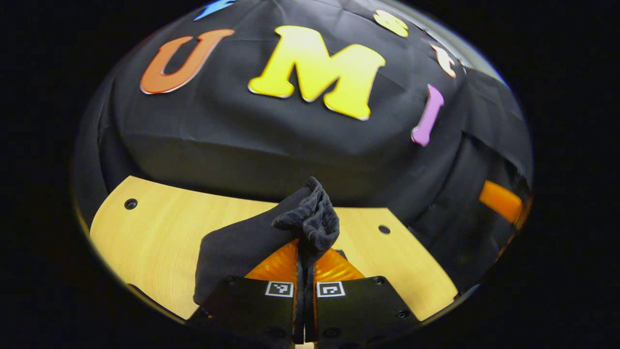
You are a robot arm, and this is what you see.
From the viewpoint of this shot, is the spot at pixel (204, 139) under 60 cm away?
yes
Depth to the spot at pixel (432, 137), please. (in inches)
roughly 17.2 in
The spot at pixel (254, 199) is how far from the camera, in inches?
roughly 16.4 in
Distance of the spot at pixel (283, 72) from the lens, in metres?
roughly 0.270 m
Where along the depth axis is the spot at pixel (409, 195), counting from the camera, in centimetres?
roughly 57.0 cm
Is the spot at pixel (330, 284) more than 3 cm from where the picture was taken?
yes
